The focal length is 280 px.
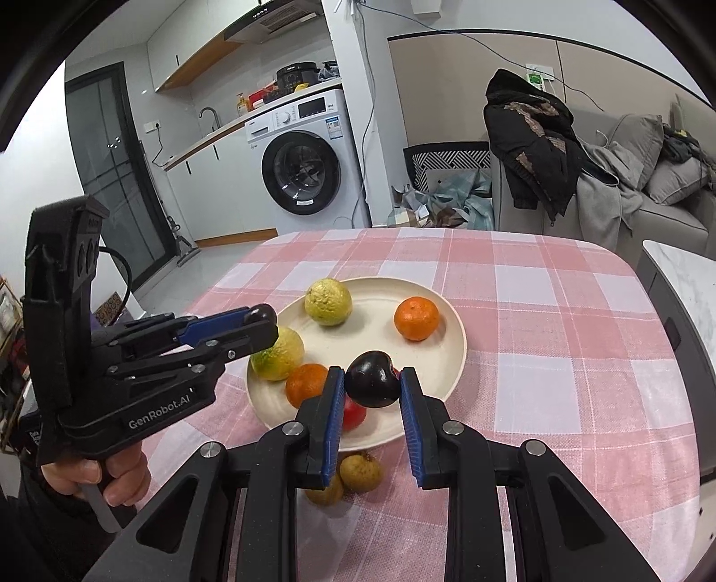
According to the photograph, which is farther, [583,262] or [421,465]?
[583,262]

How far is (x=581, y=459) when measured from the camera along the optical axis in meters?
0.130

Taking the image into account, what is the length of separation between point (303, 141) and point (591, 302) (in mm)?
1338

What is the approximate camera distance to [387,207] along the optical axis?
4.310ft

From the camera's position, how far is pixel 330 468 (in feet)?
0.223

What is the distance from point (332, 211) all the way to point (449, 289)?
1206mm

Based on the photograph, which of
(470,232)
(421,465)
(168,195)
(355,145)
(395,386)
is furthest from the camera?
(168,195)

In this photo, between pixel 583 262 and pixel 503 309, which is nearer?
pixel 503 309

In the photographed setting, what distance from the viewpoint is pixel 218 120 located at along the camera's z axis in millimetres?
1640

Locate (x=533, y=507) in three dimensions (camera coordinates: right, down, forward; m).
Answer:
(0.039, 0.047, 0.044)

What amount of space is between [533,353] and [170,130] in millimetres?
2786

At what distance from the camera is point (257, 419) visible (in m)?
0.216

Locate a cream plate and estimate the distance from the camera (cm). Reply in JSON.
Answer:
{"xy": [448, 358], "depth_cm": 21.8}

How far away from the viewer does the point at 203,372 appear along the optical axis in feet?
0.348

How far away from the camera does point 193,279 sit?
165.6 centimetres

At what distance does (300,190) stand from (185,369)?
1475mm

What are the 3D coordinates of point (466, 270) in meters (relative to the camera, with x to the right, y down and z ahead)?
(0.120, -0.050, 0.328)

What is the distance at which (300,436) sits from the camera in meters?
0.073
